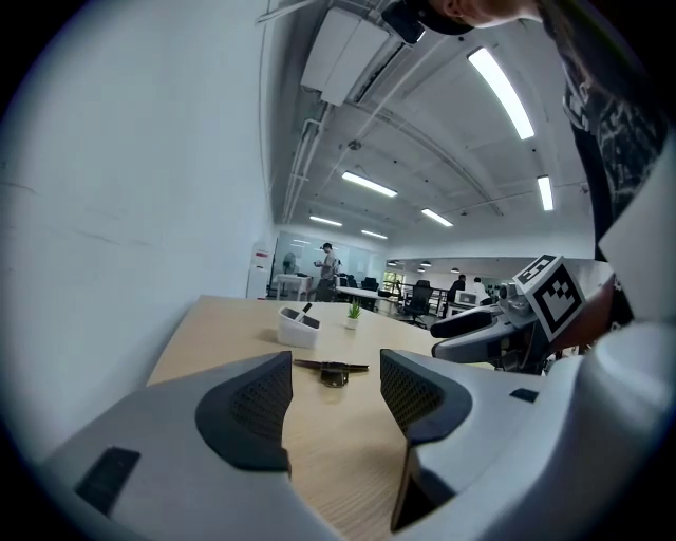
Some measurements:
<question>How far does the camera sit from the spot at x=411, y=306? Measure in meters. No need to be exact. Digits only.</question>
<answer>3.7</answer>
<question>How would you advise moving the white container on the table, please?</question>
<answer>Keep it upright and level</answer>
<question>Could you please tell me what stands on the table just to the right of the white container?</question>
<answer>A small green plant</answer>
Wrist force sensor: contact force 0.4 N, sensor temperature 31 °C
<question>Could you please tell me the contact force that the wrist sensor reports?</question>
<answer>The wrist sensor reports a contact force of 0.4 N.</answer>
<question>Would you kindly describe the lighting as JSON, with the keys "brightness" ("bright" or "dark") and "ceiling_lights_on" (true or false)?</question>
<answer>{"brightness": "bright", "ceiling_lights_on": true}</answer>
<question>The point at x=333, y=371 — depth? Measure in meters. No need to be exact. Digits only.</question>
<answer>0.3</answer>
